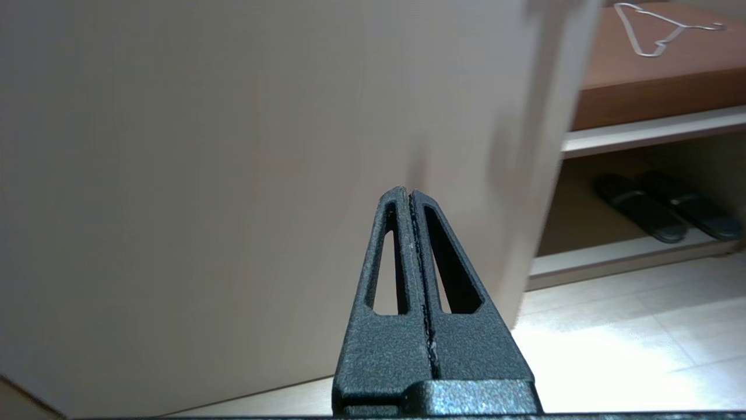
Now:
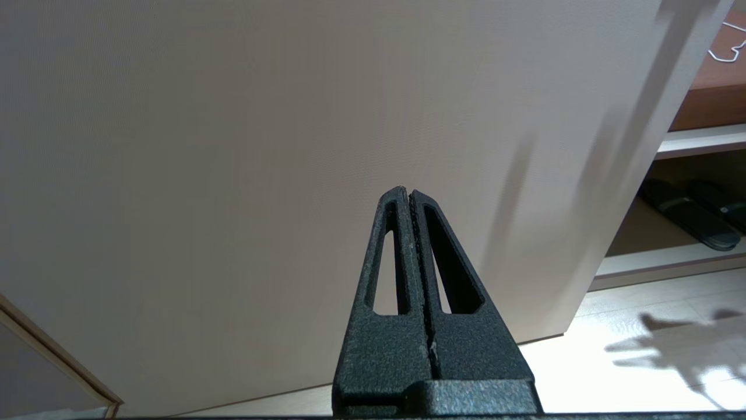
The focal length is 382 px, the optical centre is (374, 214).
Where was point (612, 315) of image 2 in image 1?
[557, 312]
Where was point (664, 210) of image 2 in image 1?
[616, 204]
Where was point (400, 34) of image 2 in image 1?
[260, 50]
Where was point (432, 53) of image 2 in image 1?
[298, 66]
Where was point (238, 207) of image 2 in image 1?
[139, 222]
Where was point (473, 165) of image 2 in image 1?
[369, 172]
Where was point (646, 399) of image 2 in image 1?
[587, 395]
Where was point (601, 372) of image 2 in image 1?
[545, 369]
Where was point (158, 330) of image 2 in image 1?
[87, 343]
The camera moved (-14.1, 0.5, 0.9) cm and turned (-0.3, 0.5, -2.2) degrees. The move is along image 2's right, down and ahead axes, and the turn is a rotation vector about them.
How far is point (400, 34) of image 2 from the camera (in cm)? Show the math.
In image 1: (260, 50)
Lens distortion: small
With the camera's turn undone = (260, 50) rotated by (0.3, -0.5, 2.2) degrees = (263, 43)
Disparity in x = 263 - 400 = -137 px
Pixels from centre = 263 - 374 = -111 px
Depth = (focal length × move right - pixels from centre × move ahead) / disparity = (382 × (-14.1) - (-111) × 0.9) / (-137) = (-5386.2 - (-99.9)) / (-137) = -5286.3 / (-137) = 38.6 cm
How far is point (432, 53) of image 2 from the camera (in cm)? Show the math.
In image 1: (298, 66)
Lens distortion: small
With the camera's turn undone = (298, 66) rotated by (0.3, -0.5, 2.2) degrees = (300, 61)
Disparity in x = 300 - 432 = -132 px
Pixels from centre = 300 - 374 = -74 px
Depth = (focal length × move right - pixels from centre × move ahead) / disparity = (382 × (-14.1) - (-74) × 0.9) / (-132) = (-5386.2 - (-66.6)) / (-132) = -5319.6 / (-132) = 40.3 cm
